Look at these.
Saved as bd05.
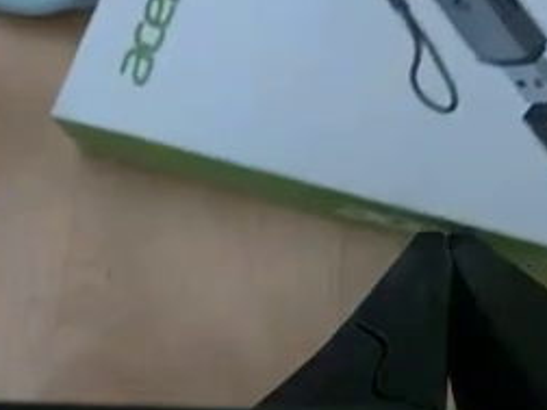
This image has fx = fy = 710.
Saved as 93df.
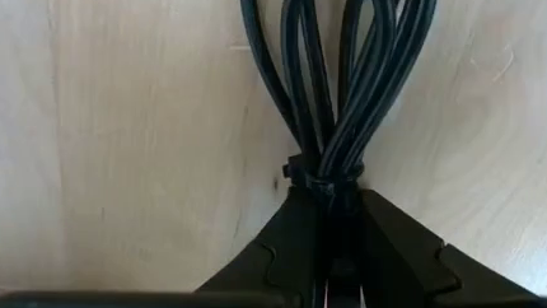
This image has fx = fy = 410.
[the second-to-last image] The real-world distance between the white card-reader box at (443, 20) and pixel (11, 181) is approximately 0.080 metres.
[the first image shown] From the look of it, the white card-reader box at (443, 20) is 0.116 metres from the camera.
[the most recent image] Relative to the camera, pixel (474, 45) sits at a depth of 0.088 metres.
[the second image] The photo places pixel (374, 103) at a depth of 0.084 metres.
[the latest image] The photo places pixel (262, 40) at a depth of 0.087 metres.
